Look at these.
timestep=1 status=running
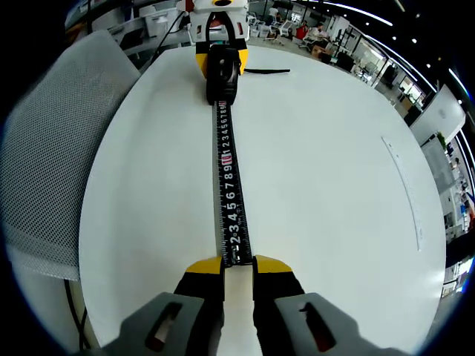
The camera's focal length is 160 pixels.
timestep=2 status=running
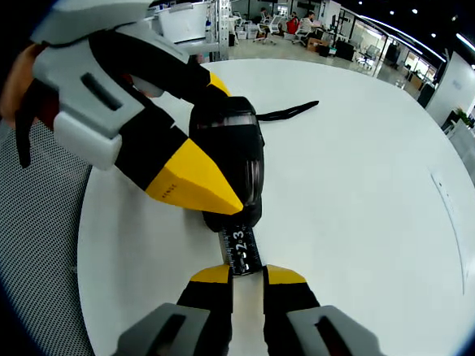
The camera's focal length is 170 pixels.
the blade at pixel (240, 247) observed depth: 4.8 inches
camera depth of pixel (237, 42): 121.7 inches
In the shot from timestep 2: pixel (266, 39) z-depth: 129.3 inches
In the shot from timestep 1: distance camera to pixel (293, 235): 5.6 inches
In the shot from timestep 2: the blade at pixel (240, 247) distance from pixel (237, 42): 171.9 inches
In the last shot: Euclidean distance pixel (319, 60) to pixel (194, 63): 149.2 inches
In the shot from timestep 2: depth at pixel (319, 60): 102.7 inches
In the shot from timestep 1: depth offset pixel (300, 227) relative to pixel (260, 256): 1.7 inches
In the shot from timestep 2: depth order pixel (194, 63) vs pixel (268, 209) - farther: pixel (268, 209)
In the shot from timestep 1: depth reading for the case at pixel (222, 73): 6.6 inches
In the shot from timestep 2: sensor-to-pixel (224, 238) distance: 5.0 inches
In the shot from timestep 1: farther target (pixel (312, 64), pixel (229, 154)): pixel (312, 64)
